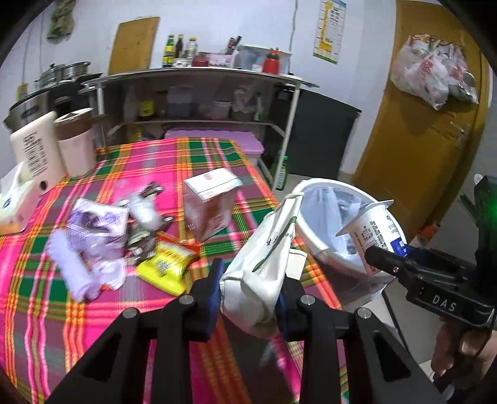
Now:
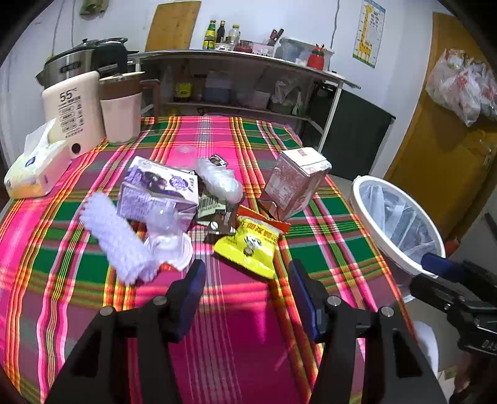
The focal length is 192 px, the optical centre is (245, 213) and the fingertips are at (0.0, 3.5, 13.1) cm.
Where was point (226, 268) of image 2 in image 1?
[148, 286]
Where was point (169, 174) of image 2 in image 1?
[104, 211]
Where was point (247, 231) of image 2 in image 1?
[159, 255]
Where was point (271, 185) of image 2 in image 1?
[186, 209]
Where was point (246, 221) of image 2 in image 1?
[159, 246]
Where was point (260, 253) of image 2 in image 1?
[170, 273]
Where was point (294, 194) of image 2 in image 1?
[202, 216]
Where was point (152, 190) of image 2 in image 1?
[90, 227]
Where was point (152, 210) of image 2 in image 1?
[89, 244]
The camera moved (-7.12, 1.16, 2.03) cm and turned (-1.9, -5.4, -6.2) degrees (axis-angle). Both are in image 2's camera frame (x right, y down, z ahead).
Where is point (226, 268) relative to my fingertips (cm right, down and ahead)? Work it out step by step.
Same point in image 1: (148, 286)
Lens distortion: too large to triangulate
Depth by eye ≈ 15.7 cm
Right of the camera = (x − centre x) × depth ÷ focal length = (226 − 245) × 15.7 ÷ 192 = -1.6 cm
Down from the camera = (y − centre y) × depth ÷ focal length = (268 − 213) × 15.7 ÷ 192 = 4.5 cm
Offset = (right, down, depth) − fingertips = (-1.6, 4.5, 15.7) − (0.0, 3.5, 13.1) = (-1.6, 1.0, 2.6) cm
Between the fingers? no
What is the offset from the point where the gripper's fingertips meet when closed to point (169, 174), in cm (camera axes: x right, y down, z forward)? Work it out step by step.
Same point in image 1: (104, 211)
Lens distortion: too large to triangulate
Depth by eye ≈ 16.9 cm
Right of the camera ≈ -7.2 cm
Down from the camera ≈ -3.7 cm
Offset = (right, down, depth) − fingertips = (-7.2, -3.7, 16.9) − (0.0, 3.5, 13.1) = (-7.2, -7.2, 3.8) cm
Between the fingers? no
